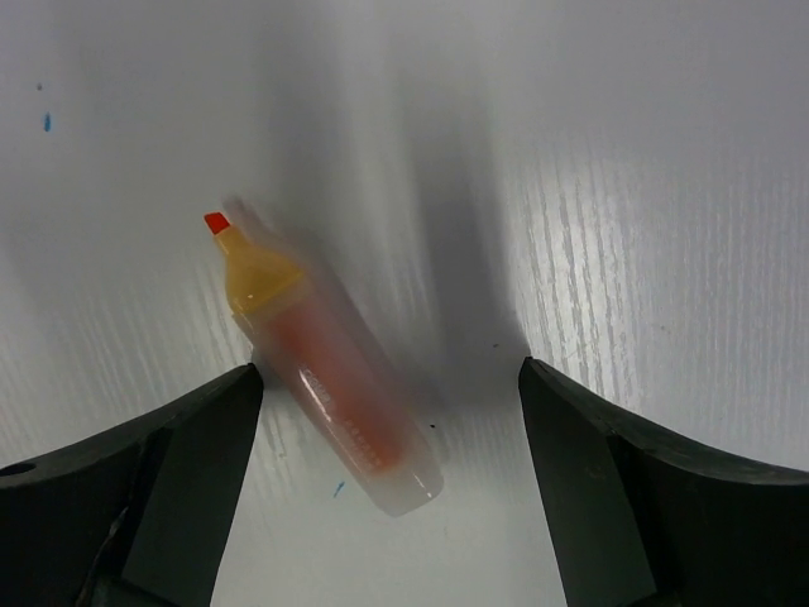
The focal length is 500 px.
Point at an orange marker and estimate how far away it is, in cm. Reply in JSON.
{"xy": [287, 319], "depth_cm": 13.4}
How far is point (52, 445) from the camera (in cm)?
15.9
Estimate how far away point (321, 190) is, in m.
0.134
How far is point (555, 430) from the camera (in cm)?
11.2
